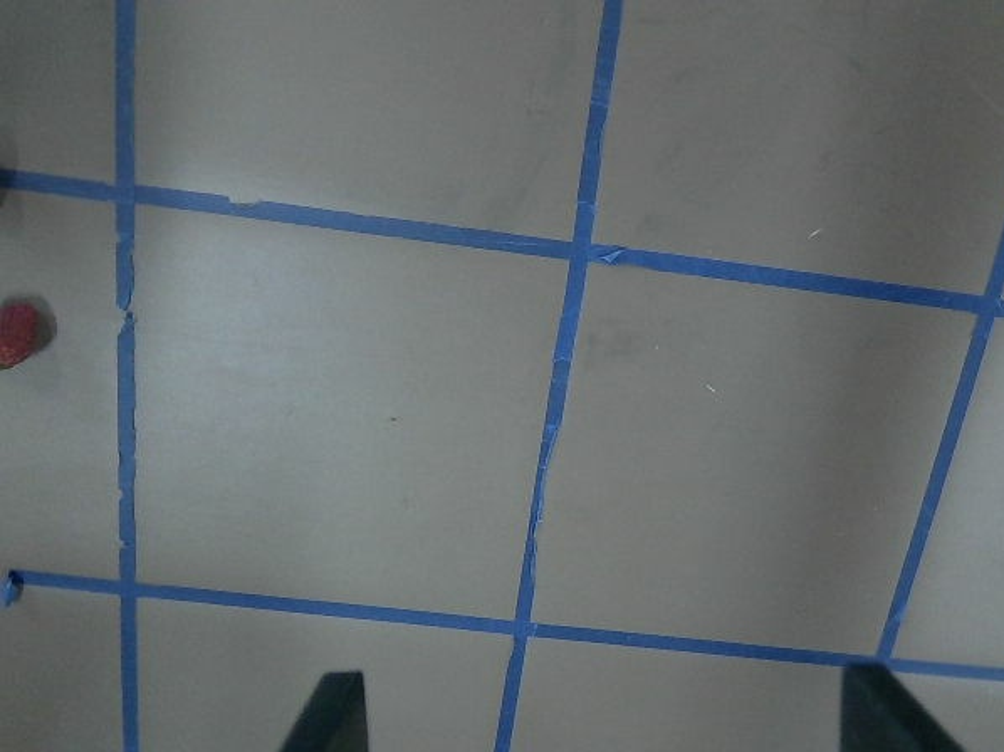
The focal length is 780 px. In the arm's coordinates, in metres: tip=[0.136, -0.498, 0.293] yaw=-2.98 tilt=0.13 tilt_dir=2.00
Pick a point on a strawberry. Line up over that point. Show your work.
Strawberry: pixel (17, 318)
Spot straight below the gripper: (546, 391)
Error right in the image ≈ -0.280 m
Error up in the image ≈ 0.054 m
Image right, in the arm's axes = (cos(yaw), sin(yaw)) = (cos(-2.98), sin(-2.98)) = (-0.987, -0.161)
Image up, in the arm's axes = (-sin(yaw), cos(yaw)) = (0.161, -0.987)
Move = error right * image right + error up * image up = -0.280 * (-0.987, -0.161) + 0.054 * (0.161, -0.987) = (0.285, -0.008) m
Goal = tip + move = (0.136, -0.498) + (0.285, -0.008) = (0.421, -0.506) m
Length of the move = sqrt(0.285^2 + (-0.008)^2) = 0.285 m
Already lined up (within 0.02 m)? 0.285 >= 0.02, so no
